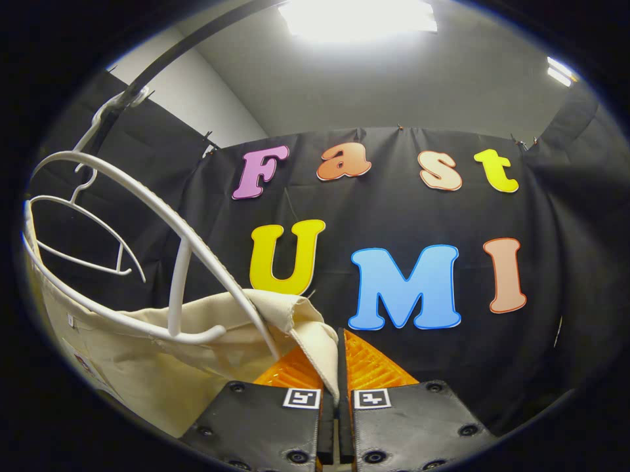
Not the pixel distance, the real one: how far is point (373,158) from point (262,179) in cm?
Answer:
48.3 cm.
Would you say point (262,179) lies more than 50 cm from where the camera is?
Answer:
Yes.
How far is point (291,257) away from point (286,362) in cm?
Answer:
59.2 cm.
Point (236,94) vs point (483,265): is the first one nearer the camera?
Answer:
No.
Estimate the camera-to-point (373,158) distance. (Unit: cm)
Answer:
77.4 cm.
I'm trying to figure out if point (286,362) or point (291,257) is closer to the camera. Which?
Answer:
Point (286,362).
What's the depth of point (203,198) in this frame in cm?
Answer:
93.0 cm.
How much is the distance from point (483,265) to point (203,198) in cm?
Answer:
120.3 cm.
